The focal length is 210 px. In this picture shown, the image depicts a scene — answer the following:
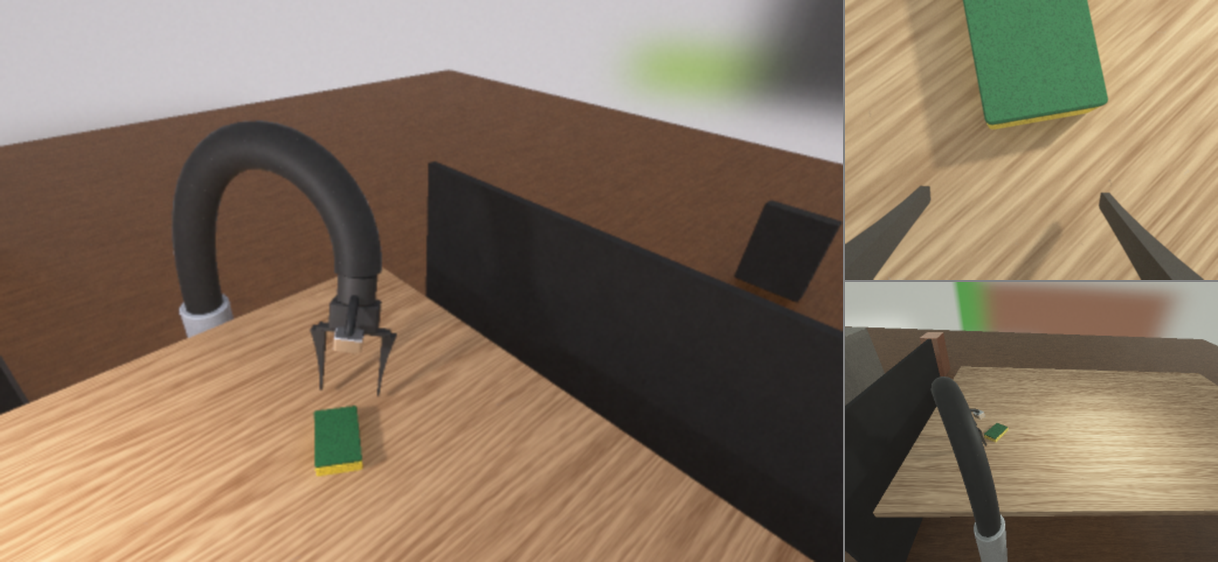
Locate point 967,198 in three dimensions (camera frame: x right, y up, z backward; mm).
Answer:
(-36, -33, -119)

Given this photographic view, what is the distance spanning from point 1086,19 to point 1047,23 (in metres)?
0.021

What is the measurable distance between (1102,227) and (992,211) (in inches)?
2.64

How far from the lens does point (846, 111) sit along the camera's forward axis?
0.374 feet

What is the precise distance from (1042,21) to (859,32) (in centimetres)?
10.2

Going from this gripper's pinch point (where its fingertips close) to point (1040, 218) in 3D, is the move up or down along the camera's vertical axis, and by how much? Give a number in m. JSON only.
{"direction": "down", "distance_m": 0.018}

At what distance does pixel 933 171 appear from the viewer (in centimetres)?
11.8

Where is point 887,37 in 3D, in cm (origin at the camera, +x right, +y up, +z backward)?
(-8.1, 5.8, -12.0)

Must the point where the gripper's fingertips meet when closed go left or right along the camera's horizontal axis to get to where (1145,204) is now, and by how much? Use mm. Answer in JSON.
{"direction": "right", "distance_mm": 79}

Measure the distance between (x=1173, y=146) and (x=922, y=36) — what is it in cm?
16.9

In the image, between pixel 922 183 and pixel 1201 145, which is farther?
pixel 1201 145

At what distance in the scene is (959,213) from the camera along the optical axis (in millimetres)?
118

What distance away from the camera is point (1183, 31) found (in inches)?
5.75

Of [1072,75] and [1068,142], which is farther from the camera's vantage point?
[1068,142]

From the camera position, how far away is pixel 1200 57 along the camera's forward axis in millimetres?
146

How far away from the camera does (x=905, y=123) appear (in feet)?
0.386

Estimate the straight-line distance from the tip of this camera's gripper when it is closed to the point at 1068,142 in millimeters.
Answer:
46

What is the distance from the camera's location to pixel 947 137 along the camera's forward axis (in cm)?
12.0

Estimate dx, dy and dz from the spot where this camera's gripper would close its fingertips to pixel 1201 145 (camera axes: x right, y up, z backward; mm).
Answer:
(121, 25, -33)

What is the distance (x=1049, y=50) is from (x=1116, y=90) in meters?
0.057

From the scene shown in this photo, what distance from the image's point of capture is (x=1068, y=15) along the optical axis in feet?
0.356

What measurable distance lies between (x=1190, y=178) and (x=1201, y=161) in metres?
0.014

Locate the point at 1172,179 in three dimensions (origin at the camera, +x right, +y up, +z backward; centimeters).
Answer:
(9.1, -2.6, -13.7)

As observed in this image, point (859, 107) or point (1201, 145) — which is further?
point (1201, 145)

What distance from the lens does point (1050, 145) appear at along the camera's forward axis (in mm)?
128
